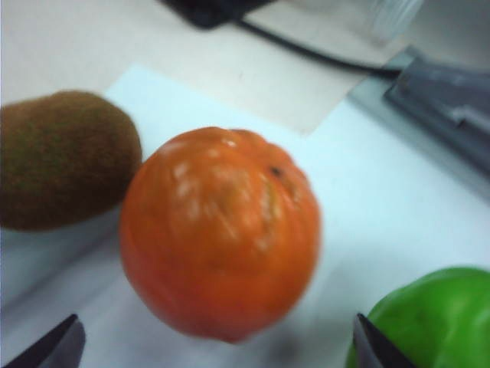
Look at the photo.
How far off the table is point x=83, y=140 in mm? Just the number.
49

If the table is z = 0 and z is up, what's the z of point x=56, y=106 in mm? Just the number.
49

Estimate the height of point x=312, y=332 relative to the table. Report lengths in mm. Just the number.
0

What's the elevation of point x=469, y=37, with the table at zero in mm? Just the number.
26

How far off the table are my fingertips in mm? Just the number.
63

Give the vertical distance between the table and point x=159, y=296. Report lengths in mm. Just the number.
52

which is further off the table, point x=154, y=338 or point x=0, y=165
point x=0, y=165

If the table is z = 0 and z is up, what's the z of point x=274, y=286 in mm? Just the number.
62

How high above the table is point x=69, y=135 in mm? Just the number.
50

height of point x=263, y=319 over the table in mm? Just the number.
51

